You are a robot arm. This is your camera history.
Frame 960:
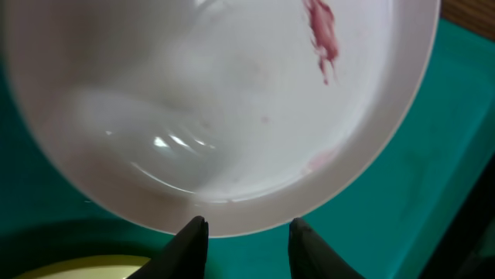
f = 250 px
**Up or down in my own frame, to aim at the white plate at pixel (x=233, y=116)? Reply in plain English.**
Move the hand up.

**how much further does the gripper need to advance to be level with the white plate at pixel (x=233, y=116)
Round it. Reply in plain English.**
Around 6 cm to go.

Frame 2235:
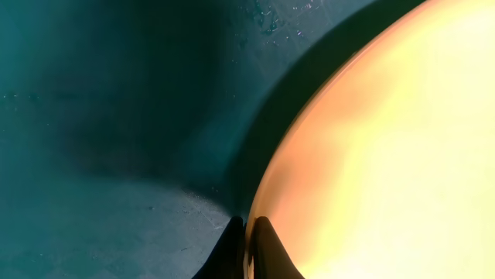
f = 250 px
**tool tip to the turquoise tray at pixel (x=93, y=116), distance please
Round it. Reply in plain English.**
About 7 cm.

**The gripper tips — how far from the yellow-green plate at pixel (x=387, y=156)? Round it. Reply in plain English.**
Around 6 cm, I'd say.

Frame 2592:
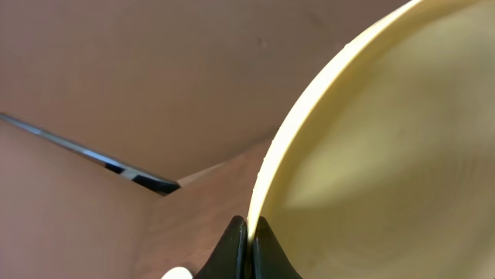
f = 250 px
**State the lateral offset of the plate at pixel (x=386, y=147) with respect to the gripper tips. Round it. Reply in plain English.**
About 5 cm right.

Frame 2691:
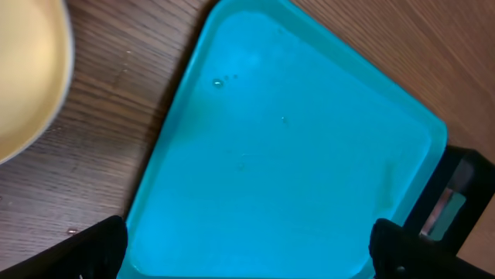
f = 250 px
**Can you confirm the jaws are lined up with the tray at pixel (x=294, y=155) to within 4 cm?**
No.

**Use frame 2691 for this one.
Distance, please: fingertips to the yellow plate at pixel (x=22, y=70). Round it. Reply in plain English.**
About 18 cm.

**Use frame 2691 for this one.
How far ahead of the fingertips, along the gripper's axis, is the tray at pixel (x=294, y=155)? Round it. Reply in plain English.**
Approximately 17 cm.

